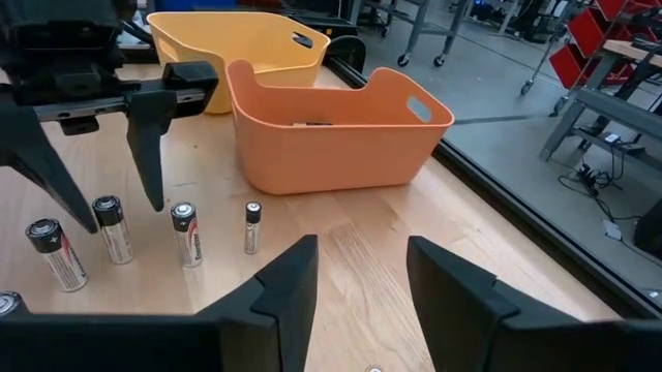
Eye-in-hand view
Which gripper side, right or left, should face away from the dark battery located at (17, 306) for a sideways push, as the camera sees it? right
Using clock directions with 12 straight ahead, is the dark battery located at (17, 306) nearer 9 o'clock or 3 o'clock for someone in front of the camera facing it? 3 o'clock
